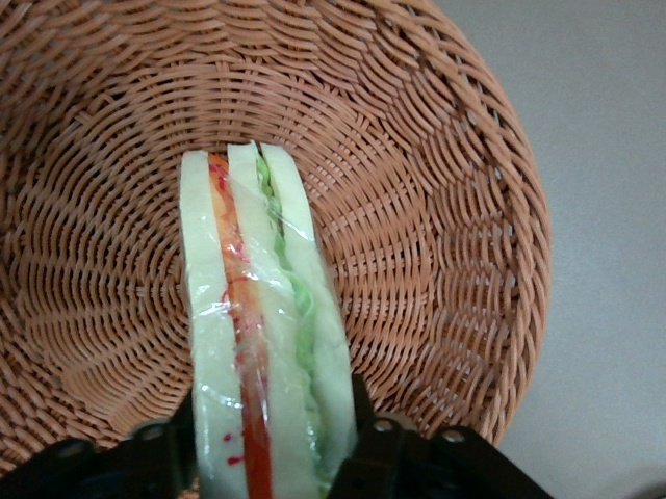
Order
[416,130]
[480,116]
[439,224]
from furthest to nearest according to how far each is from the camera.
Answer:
1. [439,224]
2. [416,130]
3. [480,116]

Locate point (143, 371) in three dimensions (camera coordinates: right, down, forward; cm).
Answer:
(-10.3, 6.3, 21.6)

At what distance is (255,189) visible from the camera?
157 mm

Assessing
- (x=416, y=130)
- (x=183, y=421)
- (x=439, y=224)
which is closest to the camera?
(x=183, y=421)

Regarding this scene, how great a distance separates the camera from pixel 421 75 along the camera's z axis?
16.0 cm

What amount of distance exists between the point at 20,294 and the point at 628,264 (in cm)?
32.4

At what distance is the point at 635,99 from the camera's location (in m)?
0.204

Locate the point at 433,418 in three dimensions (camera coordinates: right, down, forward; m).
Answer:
(0.049, 0.082, 0.202)

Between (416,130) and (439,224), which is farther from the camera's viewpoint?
(439,224)

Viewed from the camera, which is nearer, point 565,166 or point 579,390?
point 565,166

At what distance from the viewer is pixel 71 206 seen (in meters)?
0.198

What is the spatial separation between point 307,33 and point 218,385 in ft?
0.470

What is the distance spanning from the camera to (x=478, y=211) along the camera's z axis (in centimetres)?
17.8

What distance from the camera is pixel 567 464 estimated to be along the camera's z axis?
24.8 centimetres

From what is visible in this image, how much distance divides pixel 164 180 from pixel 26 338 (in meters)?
0.111

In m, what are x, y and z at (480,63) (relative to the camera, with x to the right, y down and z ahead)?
(0.054, -0.072, 0.150)

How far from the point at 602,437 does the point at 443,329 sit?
0.134 meters

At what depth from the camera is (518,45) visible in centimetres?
19.8

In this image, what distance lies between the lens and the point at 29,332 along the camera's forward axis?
20.9cm

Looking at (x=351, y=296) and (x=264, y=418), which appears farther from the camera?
(x=351, y=296)

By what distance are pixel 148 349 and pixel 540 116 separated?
0.238 m

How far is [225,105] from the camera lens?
19.0 cm

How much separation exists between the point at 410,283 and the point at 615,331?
0.418 ft
